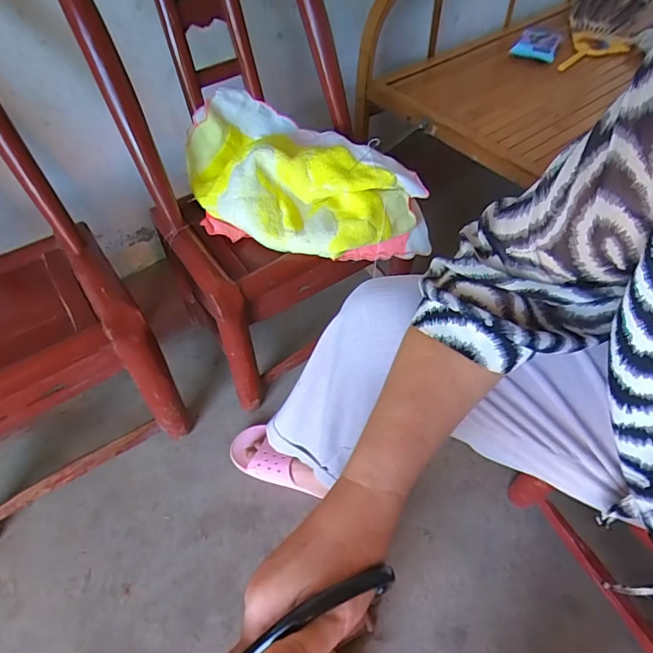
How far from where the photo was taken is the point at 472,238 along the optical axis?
1.111 ft

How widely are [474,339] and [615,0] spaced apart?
1381mm

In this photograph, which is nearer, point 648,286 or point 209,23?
point 648,286

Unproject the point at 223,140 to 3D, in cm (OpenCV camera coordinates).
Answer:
(-16.1, -29.2, 70.1)

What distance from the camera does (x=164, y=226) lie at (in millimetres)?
684

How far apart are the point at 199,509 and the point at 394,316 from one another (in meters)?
0.535

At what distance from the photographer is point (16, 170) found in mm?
564

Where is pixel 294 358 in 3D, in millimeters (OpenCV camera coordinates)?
(-58, 59, 818)

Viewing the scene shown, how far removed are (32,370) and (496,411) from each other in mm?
527

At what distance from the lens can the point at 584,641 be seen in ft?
2.027

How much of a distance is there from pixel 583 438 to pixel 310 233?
16.39 inches

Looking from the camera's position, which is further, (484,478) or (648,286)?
(484,478)

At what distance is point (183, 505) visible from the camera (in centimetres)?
72.9

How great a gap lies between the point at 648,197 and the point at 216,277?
0.507 metres

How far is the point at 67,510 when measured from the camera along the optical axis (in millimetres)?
725

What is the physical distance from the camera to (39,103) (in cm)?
67.7

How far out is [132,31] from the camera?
26.60 inches

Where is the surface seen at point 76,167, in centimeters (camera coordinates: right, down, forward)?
(-43.6, -27.7, 77.8)

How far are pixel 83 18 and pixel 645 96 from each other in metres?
0.586

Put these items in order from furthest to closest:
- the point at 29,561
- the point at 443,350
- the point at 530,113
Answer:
1. the point at 530,113
2. the point at 29,561
3. the point at 443,350

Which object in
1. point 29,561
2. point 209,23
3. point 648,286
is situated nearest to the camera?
point 648,286

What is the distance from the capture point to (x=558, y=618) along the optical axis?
63.5cm

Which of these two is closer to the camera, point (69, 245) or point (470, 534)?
point (69, 245)
